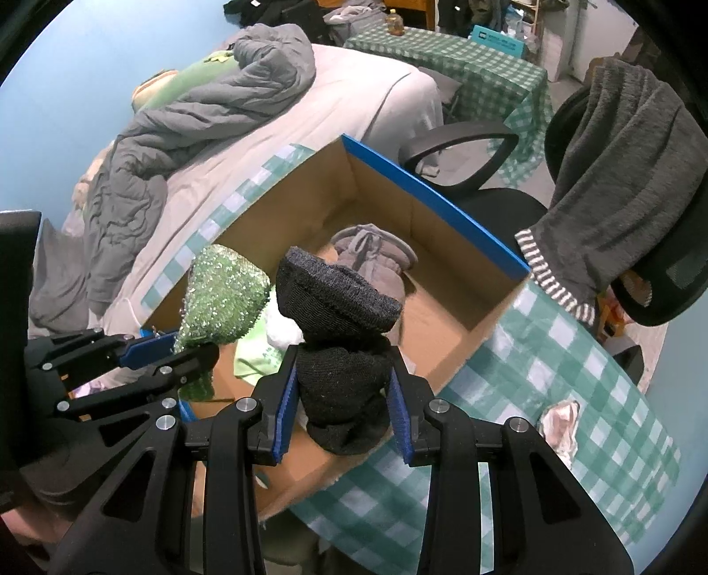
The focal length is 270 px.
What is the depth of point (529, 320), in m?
0.25
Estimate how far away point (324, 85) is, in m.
0.85
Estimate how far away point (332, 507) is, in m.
0.23
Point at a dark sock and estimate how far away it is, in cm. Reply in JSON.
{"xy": [332, 304], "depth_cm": 8.9}
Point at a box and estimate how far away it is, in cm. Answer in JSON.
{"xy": [465, 278], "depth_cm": 26.4}
